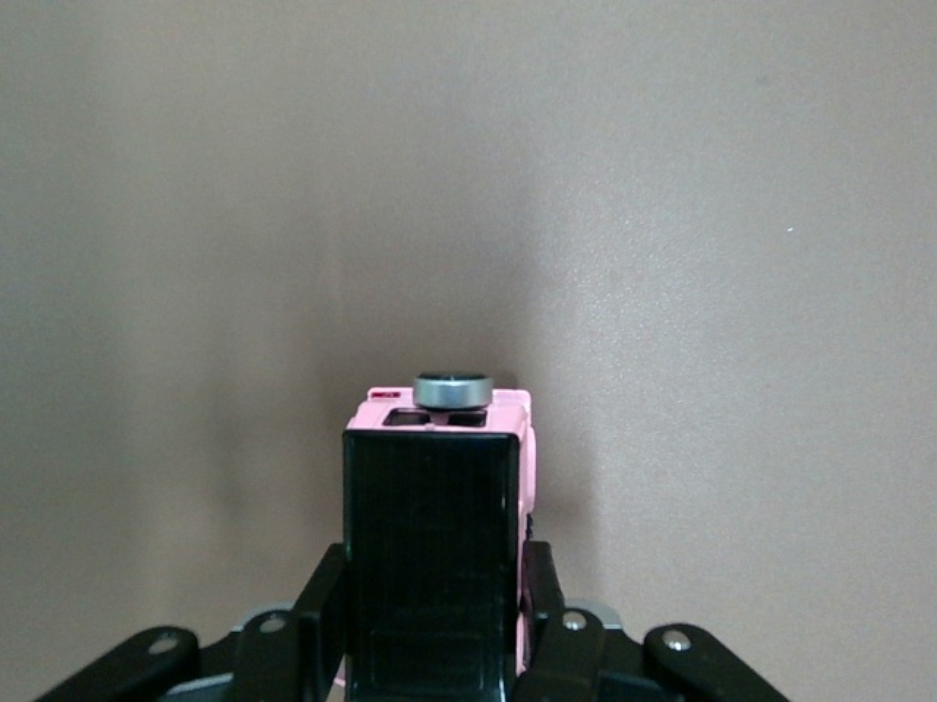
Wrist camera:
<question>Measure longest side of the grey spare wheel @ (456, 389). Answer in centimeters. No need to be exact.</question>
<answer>I make the grey spare wheel @ (456, 389) about 2cm.</answer>
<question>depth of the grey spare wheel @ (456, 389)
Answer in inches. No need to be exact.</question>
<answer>Around 5in.</answer>
